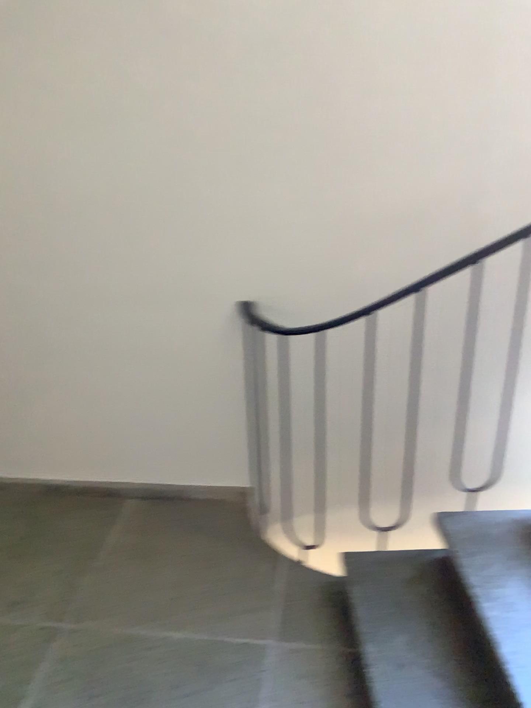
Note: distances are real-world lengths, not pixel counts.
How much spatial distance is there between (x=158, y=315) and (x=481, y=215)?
120 cm

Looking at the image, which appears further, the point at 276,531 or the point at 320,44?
the point at 276,531

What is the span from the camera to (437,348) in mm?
2168

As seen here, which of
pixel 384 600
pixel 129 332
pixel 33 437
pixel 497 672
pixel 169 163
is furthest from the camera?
pixel 33 437

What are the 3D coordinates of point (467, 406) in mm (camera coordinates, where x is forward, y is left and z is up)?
(2240, -774, -230)

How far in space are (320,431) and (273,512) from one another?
45 centimetres

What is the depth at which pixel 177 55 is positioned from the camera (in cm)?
187

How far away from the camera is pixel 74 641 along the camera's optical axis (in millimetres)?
1854

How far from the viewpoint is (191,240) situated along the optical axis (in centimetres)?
210

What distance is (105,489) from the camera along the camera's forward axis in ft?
8.32

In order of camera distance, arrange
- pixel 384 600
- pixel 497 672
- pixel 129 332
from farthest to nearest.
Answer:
pixel 129 332 > pixel 384 600 > pixel 497 672

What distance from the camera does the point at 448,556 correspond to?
1823 millimetres

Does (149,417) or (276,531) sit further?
(276,531)

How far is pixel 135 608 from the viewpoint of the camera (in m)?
1.97

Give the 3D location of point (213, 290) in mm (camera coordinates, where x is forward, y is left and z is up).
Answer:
(2166, 189, 206)

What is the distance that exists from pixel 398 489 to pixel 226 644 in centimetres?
93

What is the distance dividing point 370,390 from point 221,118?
3.65 ft

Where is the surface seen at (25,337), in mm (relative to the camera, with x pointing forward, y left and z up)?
(2312, 942, 35)

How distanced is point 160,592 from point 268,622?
15.6 inches

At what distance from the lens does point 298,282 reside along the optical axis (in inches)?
83.6

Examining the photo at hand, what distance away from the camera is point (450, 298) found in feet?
6.86

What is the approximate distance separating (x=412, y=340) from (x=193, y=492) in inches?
44.2

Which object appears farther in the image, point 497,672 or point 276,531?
point 276,531
